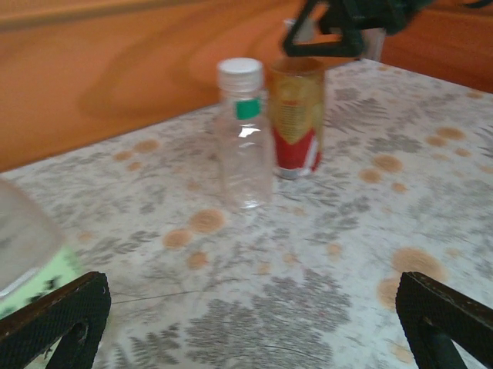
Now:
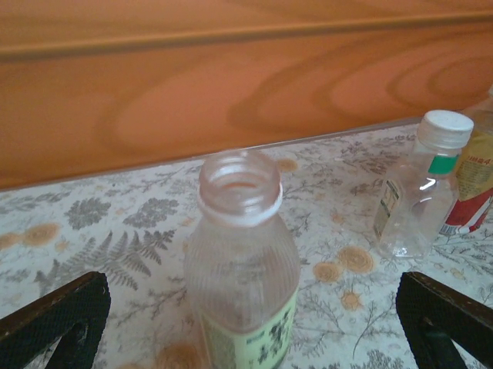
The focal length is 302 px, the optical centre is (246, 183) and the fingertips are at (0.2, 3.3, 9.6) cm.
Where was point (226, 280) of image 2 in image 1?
out of view
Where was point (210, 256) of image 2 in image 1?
out of view
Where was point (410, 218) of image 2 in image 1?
[242, 169]
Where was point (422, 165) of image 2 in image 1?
[231, 114]
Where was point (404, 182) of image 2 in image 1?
[223, 134]
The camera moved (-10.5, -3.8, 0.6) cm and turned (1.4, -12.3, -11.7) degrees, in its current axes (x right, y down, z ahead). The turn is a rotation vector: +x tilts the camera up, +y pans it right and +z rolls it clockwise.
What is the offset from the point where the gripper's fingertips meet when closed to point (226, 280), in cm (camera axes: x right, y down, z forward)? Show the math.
In image 1: out of view, so can't triangulate
Estimated depth ≈ 14.6 cm
Right of the camera = (x - centre x) · depth / focal length = (226 - 246) · 14.6 / 302 = -1.0 cm
Down from the camera = (y - centre y) · depth / focal length = (280 - 183) · 14.6 / 302 = 4.7 cm
From the fingertips = (right, down, depth) - fingertips = (-1.0, 4.7, 14.6) - (0.2, 3.3, 9.6) = (-1.2, 1.4, 5.0) cm
Between the fingers? no
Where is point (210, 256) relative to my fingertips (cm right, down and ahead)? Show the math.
In image 1: out of view, so can't triangulate
Estimated depth ≈ 14.8 cm
Right of the camera = (x - centre x) · depth / focal length = (210 - 246) · 14.8 / 302 = -1.8 cm
Down from the camera = (y - centre y) · depth / focal length = (256 - 183) · 14.8 / 302 = 3.6 cm
From the fingertips = (right, down, depth) - fingertips = (-1.8, 3.6, 14.8) - (0.2, 3.3, 9.6) = (-2.0, 0.3, 5.2) cm
Between the fingers? no
